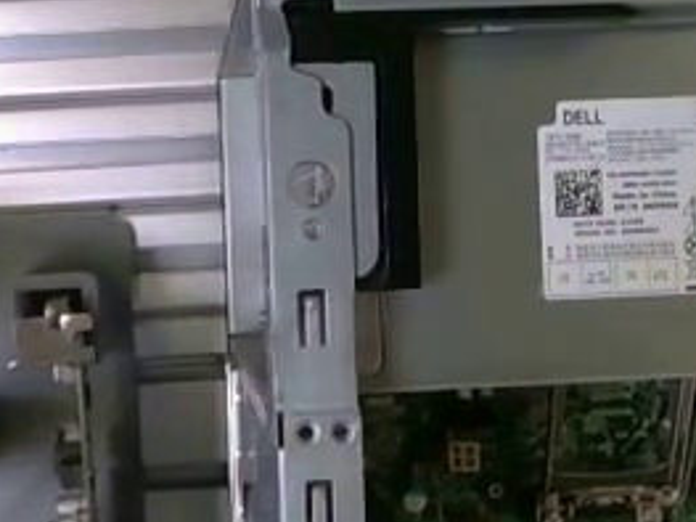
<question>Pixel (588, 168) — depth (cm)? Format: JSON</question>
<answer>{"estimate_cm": 23.4}</answer>
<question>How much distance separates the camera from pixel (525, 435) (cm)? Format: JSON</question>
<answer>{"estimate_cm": 37.9}</answer>
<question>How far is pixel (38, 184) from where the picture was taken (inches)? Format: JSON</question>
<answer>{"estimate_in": 14.4}</answer>
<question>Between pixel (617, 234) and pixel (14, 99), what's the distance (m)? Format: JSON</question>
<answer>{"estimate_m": 0.225}</answer>
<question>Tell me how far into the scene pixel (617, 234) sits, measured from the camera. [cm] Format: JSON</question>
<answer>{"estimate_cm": 23.6}</answer>
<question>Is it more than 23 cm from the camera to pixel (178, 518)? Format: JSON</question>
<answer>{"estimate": true}</answer>
